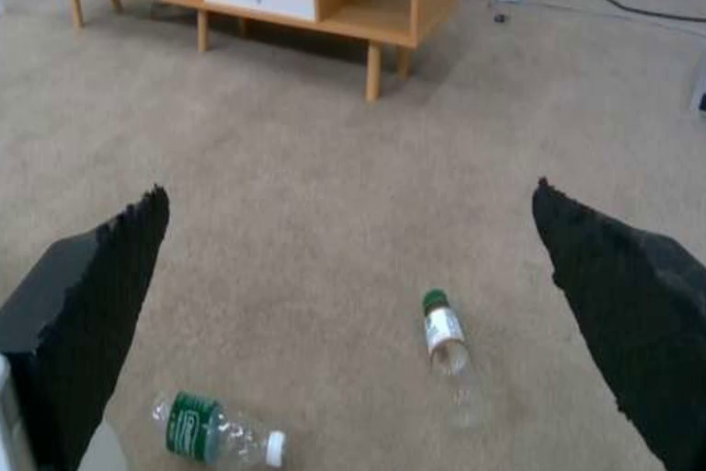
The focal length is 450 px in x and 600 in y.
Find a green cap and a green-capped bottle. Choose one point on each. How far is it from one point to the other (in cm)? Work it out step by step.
Green cap: at (434, 299), depth ≈ 68.1 cm
Green-capped bottle: at (204, 432), depth ≈ 56.0 cm
Offset in the image plane ≈ 33.6 cm
Depth offset = 68.1 - 56.0 = 12.1 cm
Straight-line distance = √(offset in the image plane² + depth offset²) = √(33.6² + 12.1²) = 35.7 cm
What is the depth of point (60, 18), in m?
2.061
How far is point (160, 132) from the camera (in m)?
1.239
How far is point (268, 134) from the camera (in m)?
1.181
